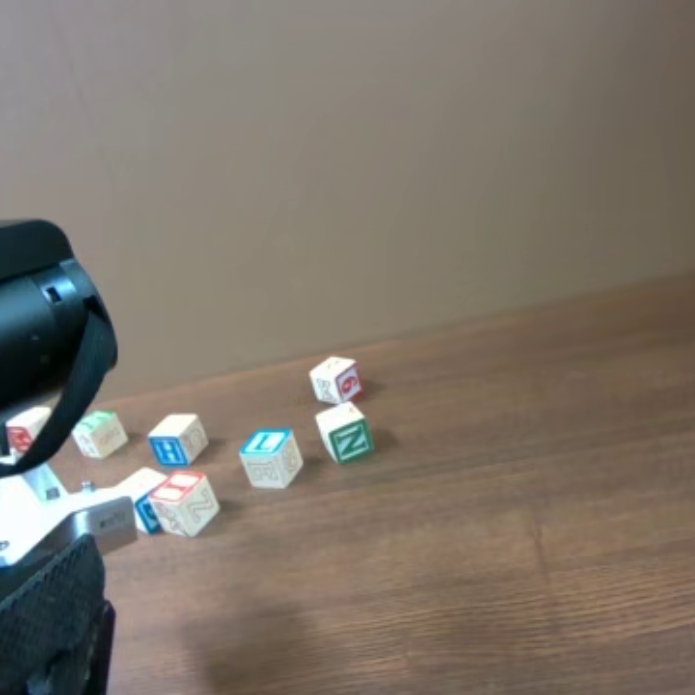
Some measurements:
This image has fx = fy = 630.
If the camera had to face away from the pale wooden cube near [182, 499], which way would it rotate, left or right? right
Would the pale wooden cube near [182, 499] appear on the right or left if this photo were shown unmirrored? left
